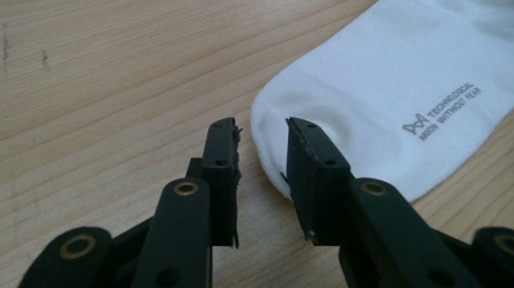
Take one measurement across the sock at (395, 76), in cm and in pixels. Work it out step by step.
True span: about 8.5 cm
Opposite edges: (354, 21), (460, 163)
Span in the image = sqrt((460 - 354)^2 + (163 - 21)^2) = 177 px
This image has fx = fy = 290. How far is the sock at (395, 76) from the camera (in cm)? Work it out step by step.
Distance from the camera = focal length * true span / span in the image = 290 * 8.5 / 177 = 13.9 cm
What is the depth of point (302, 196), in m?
0.082
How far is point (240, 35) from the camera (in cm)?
16.0
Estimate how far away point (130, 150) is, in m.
0.132
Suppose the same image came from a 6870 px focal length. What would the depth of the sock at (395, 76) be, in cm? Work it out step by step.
Distance from the camera = focal length * true span / span in the image = 6870 * 8.5 / 177 = 329.9 cm
